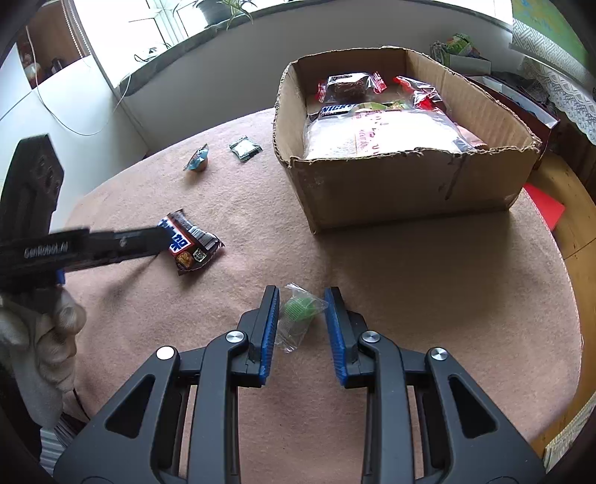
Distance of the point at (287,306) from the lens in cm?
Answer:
12.2 cm.
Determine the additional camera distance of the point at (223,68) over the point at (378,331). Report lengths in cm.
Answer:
44.0 cm.
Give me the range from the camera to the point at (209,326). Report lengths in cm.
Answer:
13.0 cm.
